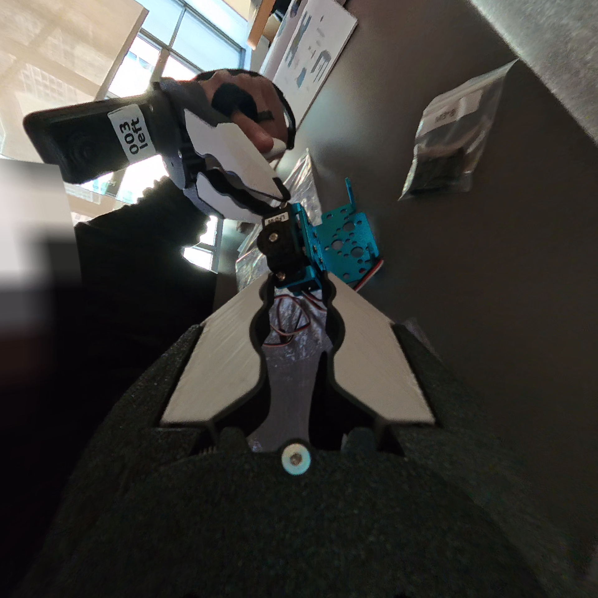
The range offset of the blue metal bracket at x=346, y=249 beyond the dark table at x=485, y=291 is 0.059 meters.
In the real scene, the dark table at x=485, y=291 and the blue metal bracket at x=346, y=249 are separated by 0.080 meters, point to point.
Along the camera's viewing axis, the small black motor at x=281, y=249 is 0.135 meters out.
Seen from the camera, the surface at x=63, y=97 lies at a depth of 1.855 meters.
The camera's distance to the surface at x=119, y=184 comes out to 2.017 meters.
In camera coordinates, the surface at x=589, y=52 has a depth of 0.088 meters.
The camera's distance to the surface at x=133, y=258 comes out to 0.412 meters.
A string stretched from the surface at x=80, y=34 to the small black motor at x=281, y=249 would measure 3.375 meters.
